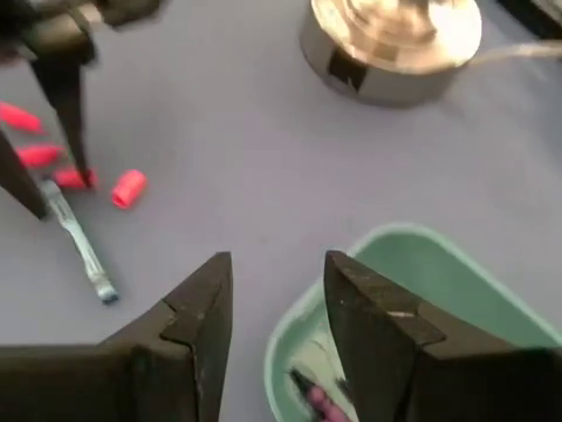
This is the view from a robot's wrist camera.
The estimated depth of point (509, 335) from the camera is 180 mm.
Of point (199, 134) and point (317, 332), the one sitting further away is point (199, 134).
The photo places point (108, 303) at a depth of 194 mm.
